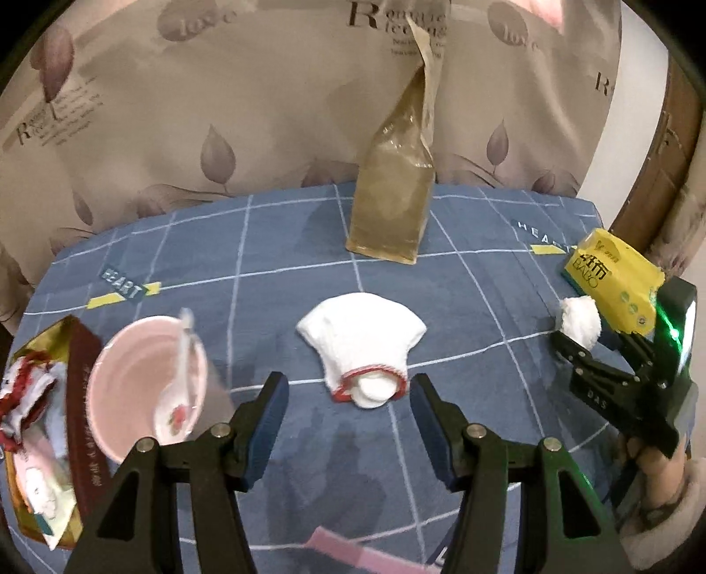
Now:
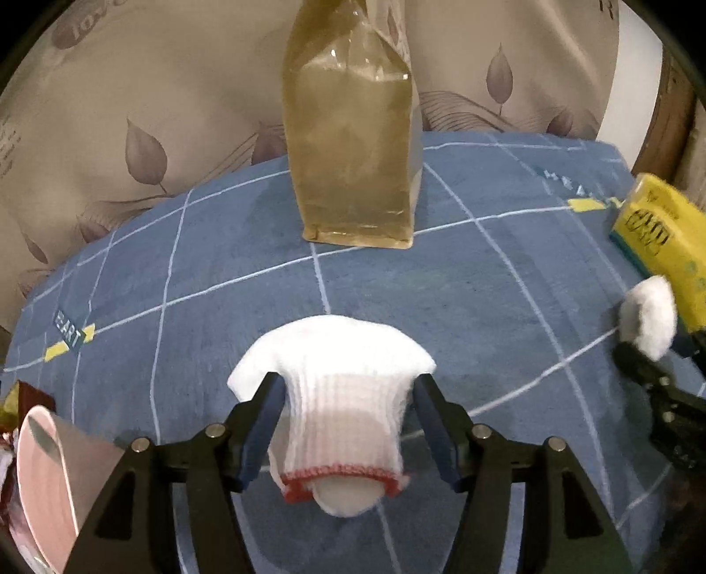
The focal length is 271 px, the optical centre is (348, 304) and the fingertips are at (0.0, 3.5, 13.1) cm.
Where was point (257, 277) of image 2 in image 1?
[314, 268]
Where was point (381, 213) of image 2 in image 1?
[401, 241]
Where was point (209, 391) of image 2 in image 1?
[279, 334]
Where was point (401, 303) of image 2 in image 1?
[407, 294]
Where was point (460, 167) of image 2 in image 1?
[454, 214]
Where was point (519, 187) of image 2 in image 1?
[495, 233]
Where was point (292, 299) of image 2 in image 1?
[338, 282]
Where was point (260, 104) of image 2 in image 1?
[319, 144]
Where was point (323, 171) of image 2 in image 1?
[372, 209]
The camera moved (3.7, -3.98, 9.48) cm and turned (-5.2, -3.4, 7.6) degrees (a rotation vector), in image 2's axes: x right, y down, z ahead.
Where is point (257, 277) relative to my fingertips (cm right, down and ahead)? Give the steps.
Match in image 1: (314, 268)
Lens distortion: small
With the camera's turn undone = (314, 268) rotated by (5.2, 3.4, -7.6) degrees = (324, 247)
Parallax in x = 324 - 257 = 67 px
Pixels from centre = 324 - 348 = -24 px
Depth = (focal length · move right - pixels from centre · move ahead) / parallax = (271 · 3.7 - (-24) · 9.48) / 67 = (1002.7 - (-227.52)) / 67 = 1230.22 / 67 = 18.4 cm
Right of the camera ≈ -6.5 cm
Down from the camera ≈ -1.9 cm
From the fingertips = (right, down, depth) - fingertips = (-6.5, -1.9, 18.4) - (0.0, 3.5, 13.1) = (-6.5, -5.4, 5.3) cm
If I closed now, would that point be between the fingertips? no
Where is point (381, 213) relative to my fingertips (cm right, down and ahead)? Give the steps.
Match in image 1: (401, 241)
Lens distortion: small
With the camera's turn undone = (401, 241) rotated by (5.2, 3.4, -7.6) degrees = (409, 206)
Parallax in x = 409 - 381 = 28 px
Pixels from centre = 409 - 348 = 61 px
Depth = (focal length · move right - pixels from centre · move ahead) / parallax = (271 · 3.7 - 61 · 9.48) / 28 = (1002.7 - 578.28) / 28 = 424.42 / 28 = 15.2 cm
Right of the camera ≈ 1.9 cm
Down from the camera ≈ -5.3 cm
From the fingertips = (right, down, depth) - fingertips = (1.9, -5.3, 15.2) - (0.0, 3.5, 13.1) = (1.9, -8.8, 2.1) cm
If I closed now, would that point be between the fingertips? no
